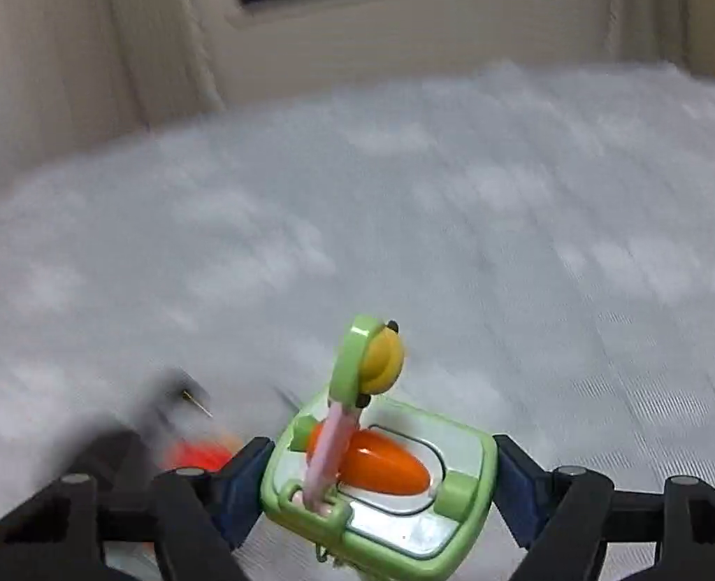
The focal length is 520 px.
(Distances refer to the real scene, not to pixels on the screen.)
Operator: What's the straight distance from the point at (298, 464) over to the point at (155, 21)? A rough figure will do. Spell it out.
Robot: Two hundred eighteen centimetres
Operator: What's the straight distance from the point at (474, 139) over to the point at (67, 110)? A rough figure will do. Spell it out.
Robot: One hundred fifty-eight centimetres
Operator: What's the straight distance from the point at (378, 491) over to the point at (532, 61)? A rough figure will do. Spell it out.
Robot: Two hundred twelve centimetres
